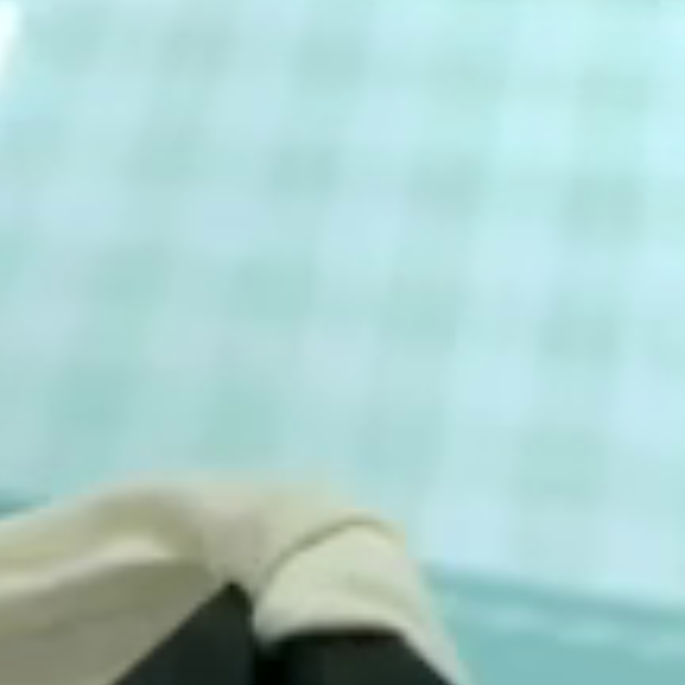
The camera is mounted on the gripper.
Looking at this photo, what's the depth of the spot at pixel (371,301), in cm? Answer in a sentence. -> The spot at pixel (371,301) sits 74.6cm from the camera.
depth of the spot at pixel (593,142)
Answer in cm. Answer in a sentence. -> The depth of the spot at pixel (593,142) is 77.9cm.
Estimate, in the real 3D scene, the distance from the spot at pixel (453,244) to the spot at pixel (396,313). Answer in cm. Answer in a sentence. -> The 3D distance between the spot at pixel (453,244) and the spot at pixel (396,313) comes to 5.0cm.
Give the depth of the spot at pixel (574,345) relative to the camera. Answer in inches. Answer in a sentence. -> In camera coordinates, the spot at pixel (574,345) has a depth of 28.5in.
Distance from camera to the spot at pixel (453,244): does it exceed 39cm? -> yes
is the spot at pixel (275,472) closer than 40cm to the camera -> no
